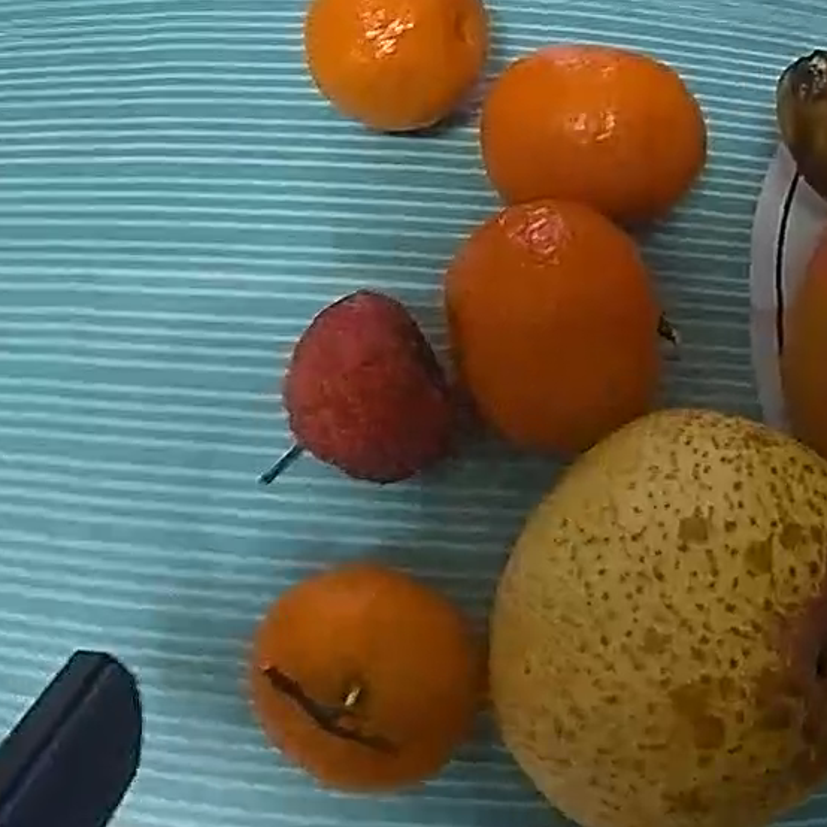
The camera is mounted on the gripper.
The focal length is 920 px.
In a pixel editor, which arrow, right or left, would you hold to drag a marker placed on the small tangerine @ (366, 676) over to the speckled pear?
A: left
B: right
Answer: B
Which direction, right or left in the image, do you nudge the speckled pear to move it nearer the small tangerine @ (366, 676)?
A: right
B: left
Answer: B
